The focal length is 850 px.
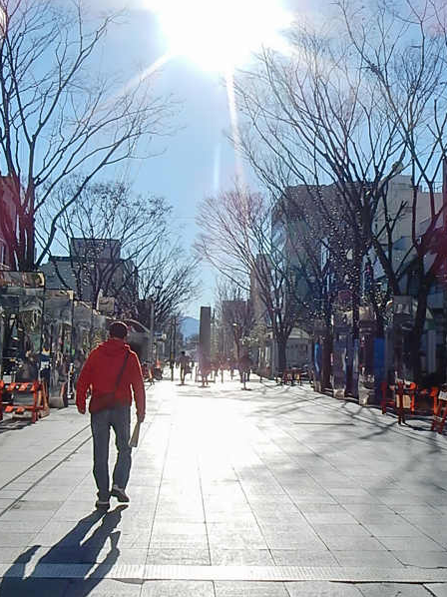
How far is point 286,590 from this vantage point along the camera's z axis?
17.6 feet

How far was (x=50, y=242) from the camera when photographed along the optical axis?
2542 centimetres

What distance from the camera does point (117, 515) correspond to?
7540 millimetres

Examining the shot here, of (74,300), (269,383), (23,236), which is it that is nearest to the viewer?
(23,236)

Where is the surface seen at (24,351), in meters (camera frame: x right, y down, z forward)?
(-5.00, 1.33, 21.40)

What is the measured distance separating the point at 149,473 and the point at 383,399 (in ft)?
43.3

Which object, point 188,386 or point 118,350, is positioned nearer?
point 118,350

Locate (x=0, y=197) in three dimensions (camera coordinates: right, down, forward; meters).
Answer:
(-5.40, -2.45, 20.43)

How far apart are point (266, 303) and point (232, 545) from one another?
118 ft

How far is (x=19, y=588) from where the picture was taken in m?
5.26

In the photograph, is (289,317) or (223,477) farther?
(289,317)

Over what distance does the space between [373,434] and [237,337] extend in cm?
4786

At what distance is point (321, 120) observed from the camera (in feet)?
77.1

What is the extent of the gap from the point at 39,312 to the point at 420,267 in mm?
10637

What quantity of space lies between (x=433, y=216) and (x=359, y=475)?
14.7 meters

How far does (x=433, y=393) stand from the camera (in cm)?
1994

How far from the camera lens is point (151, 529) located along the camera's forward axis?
700 centimetres

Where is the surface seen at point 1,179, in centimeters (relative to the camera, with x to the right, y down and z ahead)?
(-551, -296, 2093)

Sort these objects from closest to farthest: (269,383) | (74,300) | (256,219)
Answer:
1. (74,300)
2. (256,219)
3. (269,383)

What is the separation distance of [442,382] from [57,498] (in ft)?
57.8

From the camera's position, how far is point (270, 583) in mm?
5500

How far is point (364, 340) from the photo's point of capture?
26530mm
